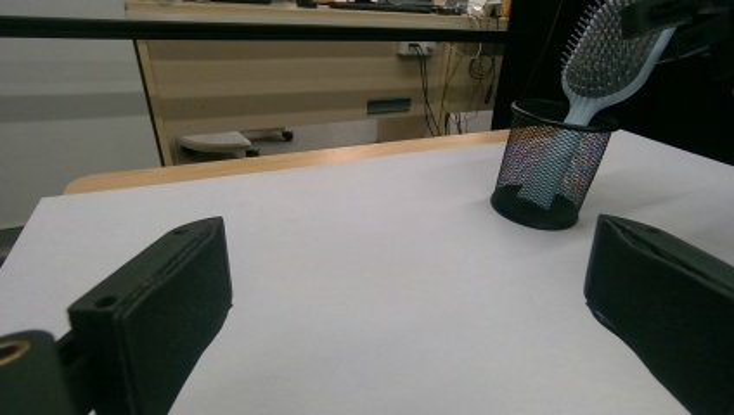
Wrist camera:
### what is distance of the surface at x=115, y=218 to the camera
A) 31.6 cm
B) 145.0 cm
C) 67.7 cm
A)

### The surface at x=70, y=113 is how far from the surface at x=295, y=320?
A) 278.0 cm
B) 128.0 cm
B)

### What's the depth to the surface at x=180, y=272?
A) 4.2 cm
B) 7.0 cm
B)

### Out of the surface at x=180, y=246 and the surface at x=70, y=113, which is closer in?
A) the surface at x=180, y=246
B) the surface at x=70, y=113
A)

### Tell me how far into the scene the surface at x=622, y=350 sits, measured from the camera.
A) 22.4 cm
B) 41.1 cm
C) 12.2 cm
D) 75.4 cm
A)

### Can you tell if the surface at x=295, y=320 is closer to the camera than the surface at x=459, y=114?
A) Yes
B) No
A)

